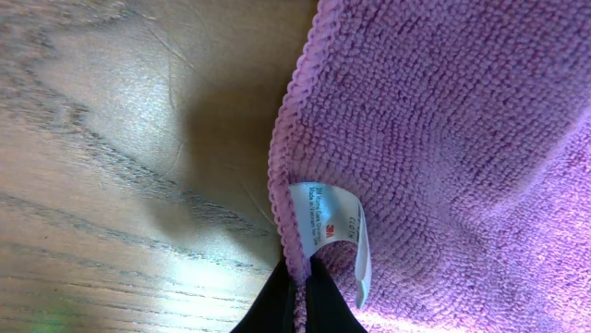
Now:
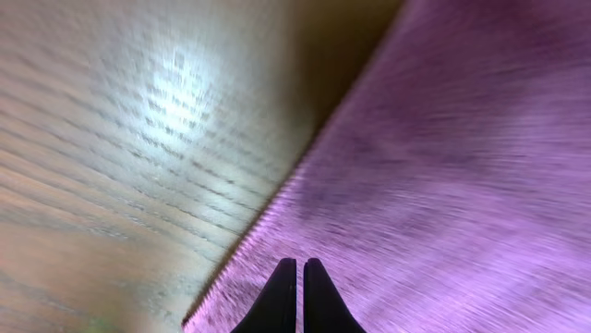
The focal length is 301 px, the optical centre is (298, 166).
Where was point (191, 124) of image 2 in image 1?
out of view
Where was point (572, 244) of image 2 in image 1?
out of view
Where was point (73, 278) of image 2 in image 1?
out of view
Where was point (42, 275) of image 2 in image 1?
out of view
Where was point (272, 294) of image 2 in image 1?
on the gripper
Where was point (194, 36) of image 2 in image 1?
out of view
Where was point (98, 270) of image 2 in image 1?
out of view
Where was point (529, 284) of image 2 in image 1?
out of view
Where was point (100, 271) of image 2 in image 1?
out of view
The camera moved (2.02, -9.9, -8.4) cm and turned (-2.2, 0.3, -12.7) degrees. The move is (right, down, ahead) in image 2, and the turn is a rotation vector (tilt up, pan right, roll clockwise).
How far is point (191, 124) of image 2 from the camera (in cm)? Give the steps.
In image 1: out of view, so can't triangulate
Estimated depth ≈ 9.8 cm
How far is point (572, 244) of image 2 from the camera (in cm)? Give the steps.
In image 1: out of view, so can't triangulate
Estimated depth ≈ 12.6 cm
